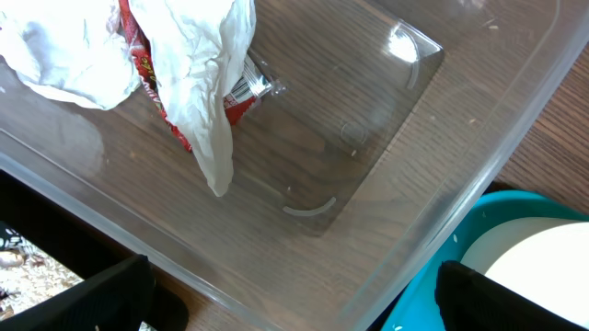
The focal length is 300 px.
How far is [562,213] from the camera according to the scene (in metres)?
0.20

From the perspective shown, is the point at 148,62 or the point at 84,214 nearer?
the point at 148,62

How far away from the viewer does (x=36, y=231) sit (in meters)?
0.22

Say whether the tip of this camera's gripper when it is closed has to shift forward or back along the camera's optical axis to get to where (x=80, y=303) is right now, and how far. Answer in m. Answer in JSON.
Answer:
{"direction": "back", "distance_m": 0.031}

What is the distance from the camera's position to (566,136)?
0.653ft

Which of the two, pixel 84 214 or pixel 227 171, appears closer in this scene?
pixel 227 171

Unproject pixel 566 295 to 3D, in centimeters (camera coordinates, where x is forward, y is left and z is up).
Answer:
(16.3, -14.9, -7.1)

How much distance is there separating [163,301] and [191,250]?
5.0cm

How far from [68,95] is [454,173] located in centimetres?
26.3

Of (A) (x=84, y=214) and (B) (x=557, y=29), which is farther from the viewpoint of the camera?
(A) (x=84, y=214)

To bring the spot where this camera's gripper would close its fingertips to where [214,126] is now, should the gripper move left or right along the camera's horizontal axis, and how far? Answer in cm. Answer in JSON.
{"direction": "left", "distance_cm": 4.3}

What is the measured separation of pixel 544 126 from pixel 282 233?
0.20 meters

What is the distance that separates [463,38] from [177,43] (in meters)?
0.18

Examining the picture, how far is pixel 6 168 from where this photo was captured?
8.89 inches

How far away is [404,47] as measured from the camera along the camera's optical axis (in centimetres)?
19.6

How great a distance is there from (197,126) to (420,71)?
5.78 inches

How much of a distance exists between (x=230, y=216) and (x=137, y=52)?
0.12 metres

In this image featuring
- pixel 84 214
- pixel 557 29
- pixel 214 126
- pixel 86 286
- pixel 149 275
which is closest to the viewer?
pixel 86 286

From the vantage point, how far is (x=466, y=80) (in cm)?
19.8

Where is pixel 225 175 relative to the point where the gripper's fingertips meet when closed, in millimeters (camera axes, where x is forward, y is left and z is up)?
(74, 39, 29)

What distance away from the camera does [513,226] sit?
0.608 feet

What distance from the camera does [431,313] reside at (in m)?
0.22

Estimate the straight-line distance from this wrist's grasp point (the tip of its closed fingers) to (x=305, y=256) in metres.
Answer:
0.13

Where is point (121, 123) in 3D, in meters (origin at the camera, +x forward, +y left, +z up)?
(0.216, 0.127, 0.031)

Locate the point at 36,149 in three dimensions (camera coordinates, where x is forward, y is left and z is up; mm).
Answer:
(224, 197, 13)

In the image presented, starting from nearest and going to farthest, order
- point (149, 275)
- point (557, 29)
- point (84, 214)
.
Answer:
point (149, 275), point (557, 29), point (84, 214)

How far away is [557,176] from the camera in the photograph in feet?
0.67
